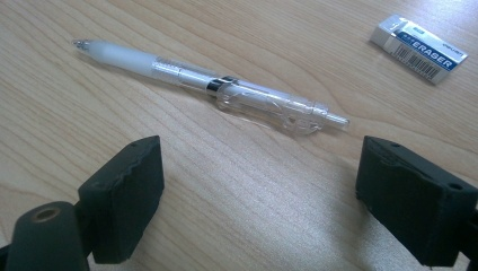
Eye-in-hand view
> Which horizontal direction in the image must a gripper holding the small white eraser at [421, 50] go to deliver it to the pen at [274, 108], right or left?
Left
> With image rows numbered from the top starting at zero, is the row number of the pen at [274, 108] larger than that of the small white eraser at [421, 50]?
Yes
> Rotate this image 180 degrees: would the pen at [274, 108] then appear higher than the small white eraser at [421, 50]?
Yes
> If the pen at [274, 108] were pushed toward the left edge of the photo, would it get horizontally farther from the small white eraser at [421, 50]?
Yes
